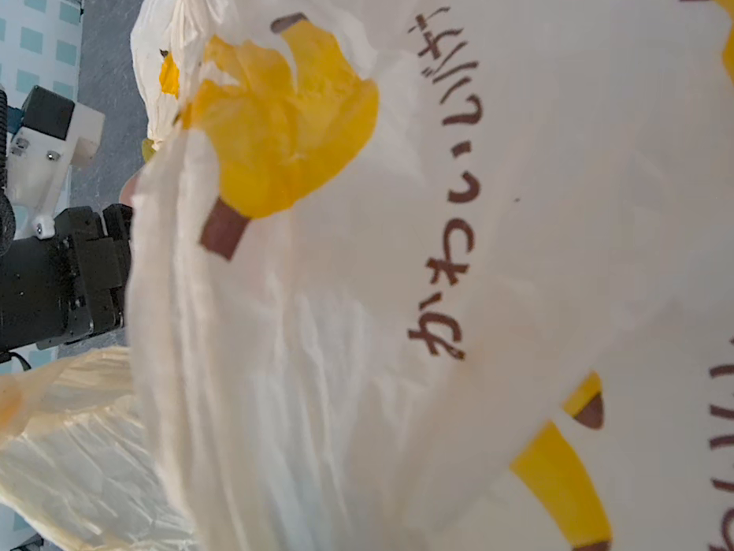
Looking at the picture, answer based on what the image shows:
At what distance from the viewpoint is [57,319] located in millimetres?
268

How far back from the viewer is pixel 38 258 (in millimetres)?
261

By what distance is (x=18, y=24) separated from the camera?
0.667 metres

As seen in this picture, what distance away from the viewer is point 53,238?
0.893 feet

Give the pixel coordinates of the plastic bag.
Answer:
(640, 236)
